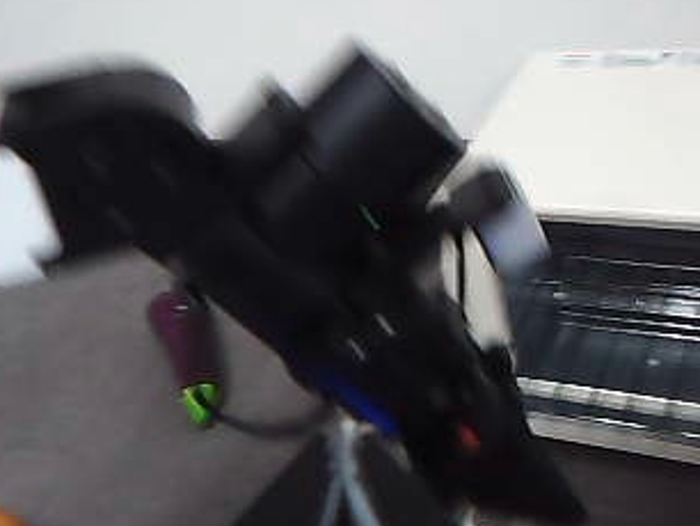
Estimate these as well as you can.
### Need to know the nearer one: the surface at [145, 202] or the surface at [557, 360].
the surface at [145, 202]

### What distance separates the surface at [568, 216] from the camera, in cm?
59.4 cm

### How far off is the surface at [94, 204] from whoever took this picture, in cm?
35.1 cm

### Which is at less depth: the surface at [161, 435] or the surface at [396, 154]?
the surface at [396, 154]

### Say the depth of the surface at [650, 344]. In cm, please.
72.3 cm

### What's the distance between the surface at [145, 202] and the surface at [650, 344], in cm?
47.0 cm

